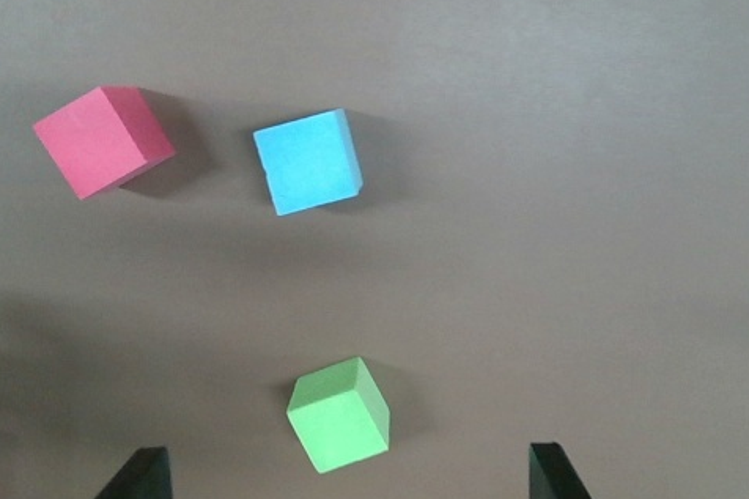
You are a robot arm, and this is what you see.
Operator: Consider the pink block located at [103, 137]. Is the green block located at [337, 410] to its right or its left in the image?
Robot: right
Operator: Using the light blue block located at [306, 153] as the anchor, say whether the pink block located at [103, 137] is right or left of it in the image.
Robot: left
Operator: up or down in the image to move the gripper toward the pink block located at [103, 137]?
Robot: up
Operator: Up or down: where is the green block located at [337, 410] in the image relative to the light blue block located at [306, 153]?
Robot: down
